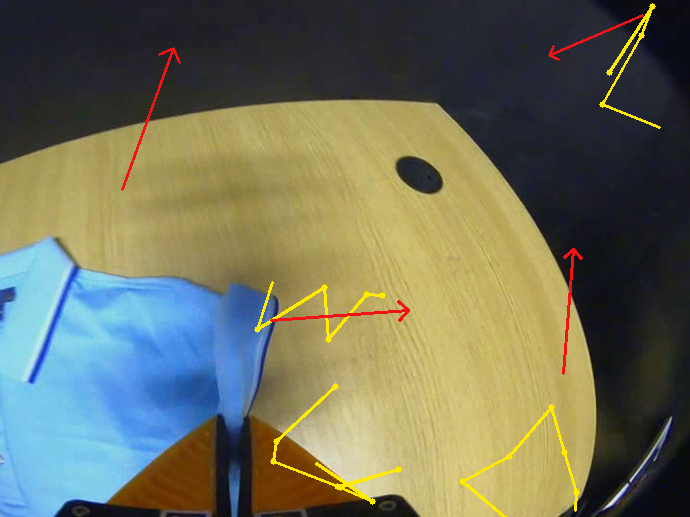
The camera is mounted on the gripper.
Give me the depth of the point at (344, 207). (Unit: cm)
Seen from the camera, the point at (344, 207) lies at a depth of 30.7 cm.
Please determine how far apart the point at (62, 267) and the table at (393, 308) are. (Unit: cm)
A straight line from the point at (62, 267) to the table at (393, 308) would be 26.6 cm long.
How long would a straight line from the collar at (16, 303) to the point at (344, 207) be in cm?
The Euclidean distance from the collar at (16, 303) to the point at (344, 207) measures 30.3 cm.
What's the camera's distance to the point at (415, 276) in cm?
The photo places the point at (415, 276) at a depth of 28.6 cm.
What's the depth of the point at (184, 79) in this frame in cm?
Looking through the camera, the point at (184, 79) is about 26.9 cm away.
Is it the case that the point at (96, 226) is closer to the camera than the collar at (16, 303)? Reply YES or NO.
NO
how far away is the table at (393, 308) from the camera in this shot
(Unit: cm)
The estimated depth of the table at (393, 308) from the camera is 26.3 cm.
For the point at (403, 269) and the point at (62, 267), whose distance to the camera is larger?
Between the point at (403, 269) and the point at (62, 267), the one lying at greater depth is the point at (403, 269).
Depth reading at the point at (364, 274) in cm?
The estimated depth of the point at (364, 274) from the camera is 27.3 cm.
